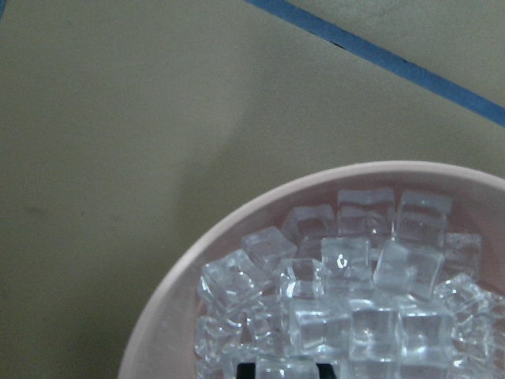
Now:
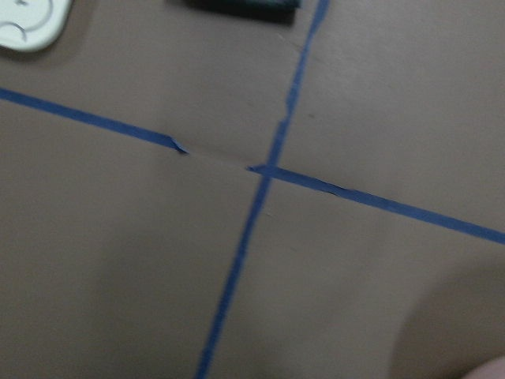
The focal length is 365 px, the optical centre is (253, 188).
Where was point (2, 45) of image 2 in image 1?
out of view
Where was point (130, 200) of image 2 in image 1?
out of view
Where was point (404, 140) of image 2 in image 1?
out of view
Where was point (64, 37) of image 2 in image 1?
out of view
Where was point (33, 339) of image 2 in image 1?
out of view
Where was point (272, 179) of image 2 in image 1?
out of view
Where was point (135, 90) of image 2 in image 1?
out of view
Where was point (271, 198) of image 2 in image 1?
out of view
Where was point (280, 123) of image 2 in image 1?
out of view
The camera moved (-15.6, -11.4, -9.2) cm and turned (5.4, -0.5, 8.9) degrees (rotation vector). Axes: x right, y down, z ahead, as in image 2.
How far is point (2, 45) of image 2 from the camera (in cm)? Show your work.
Match in image 1: out of view, so can't triangulate
Estimated depth ≈ 32.0 cm
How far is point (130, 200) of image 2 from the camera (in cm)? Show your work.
Match in image 1: out of view, so can't triangulate
Estimated depth ≈ 31.9 cm
